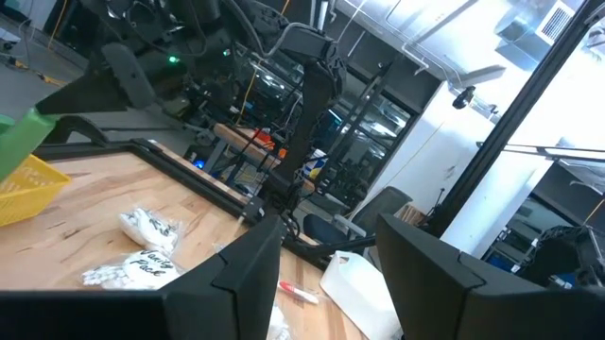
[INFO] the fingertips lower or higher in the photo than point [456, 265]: higher
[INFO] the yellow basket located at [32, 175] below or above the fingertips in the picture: above
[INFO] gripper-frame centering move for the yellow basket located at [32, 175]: left by 342mm, down by 72mm
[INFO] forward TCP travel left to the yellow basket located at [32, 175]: 247mm
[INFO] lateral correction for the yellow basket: left
